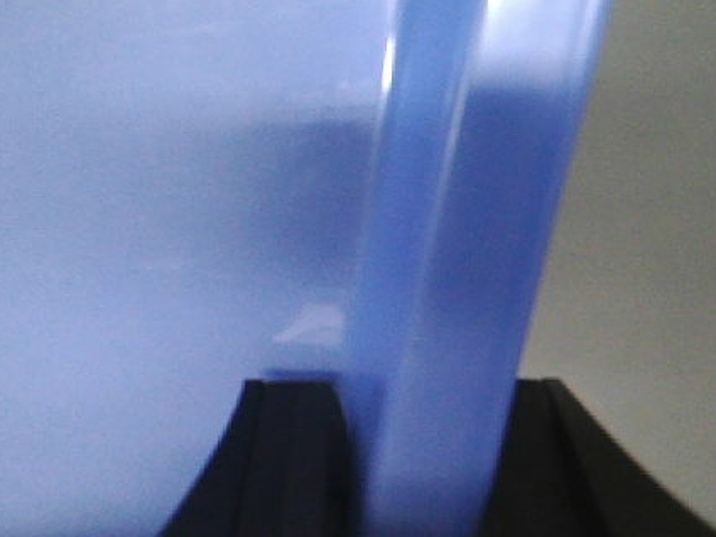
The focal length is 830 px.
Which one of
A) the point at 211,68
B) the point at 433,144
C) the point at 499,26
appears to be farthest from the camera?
the point at 211,68

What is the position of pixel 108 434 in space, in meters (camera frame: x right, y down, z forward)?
(-0.041, 0.028, 0.144)

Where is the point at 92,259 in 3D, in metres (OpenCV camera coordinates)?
(-0.042, -0.002, 0.135)

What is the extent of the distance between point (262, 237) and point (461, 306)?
0.06m

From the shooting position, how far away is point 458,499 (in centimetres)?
8.7

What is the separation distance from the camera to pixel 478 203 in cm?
8.6

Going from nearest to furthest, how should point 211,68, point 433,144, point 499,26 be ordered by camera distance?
point 499,26
point 433,144
point 211,68

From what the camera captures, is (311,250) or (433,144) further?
(311,250)

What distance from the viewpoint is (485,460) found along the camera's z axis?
8.8cm

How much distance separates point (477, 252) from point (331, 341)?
5.5 centimetres

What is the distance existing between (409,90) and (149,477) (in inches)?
3.16

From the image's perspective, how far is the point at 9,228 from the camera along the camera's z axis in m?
0.13

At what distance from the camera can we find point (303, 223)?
135 millimetres

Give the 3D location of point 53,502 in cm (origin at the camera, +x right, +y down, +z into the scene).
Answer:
(-5.1, 3.9, 14.8)

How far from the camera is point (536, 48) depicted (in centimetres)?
7.9

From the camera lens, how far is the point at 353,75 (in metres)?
0.12

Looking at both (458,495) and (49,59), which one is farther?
(49,59)

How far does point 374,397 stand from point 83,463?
6.8 cm

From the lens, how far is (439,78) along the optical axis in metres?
0.10

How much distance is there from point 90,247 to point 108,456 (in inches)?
1.44

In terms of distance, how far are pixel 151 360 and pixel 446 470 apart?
0.226 ft

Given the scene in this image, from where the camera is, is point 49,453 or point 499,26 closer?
point 499,26

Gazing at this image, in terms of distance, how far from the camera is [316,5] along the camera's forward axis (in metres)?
0.12
